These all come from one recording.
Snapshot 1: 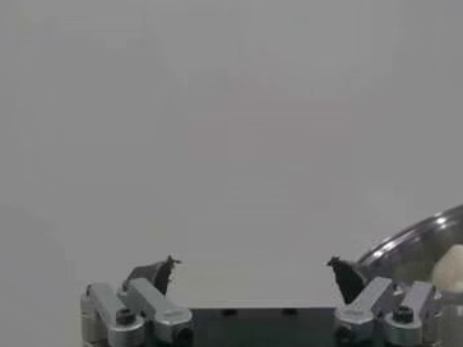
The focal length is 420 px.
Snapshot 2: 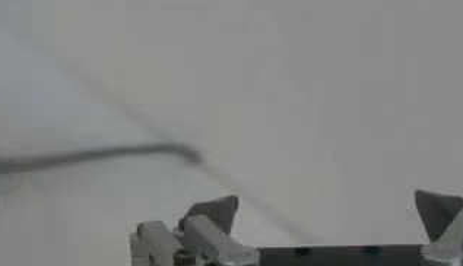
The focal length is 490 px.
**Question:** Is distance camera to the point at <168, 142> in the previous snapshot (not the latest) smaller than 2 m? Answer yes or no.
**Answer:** yes

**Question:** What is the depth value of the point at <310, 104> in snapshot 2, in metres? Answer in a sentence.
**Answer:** It's roughly 0.493 m from the lens.

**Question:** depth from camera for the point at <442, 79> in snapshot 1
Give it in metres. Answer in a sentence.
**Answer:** I'd estimate 0.794 m.

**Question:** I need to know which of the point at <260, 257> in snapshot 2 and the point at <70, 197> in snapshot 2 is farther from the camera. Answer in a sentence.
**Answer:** The point at <70, 197> in snapshot 2 is further.

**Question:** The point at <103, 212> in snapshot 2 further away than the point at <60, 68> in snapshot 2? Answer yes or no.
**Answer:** no

